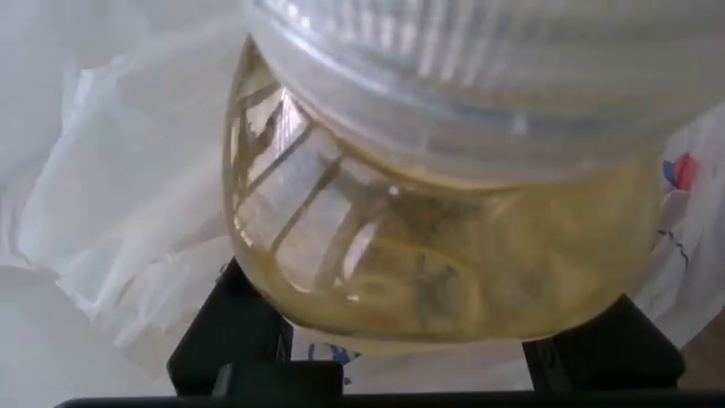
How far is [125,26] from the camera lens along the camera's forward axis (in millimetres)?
144

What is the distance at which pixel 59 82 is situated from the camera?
147 millimetres

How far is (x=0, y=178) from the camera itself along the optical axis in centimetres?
14.7

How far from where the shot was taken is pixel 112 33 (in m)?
0.143

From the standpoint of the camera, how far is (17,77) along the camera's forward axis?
0.132 meters

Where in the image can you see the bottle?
[442,215]
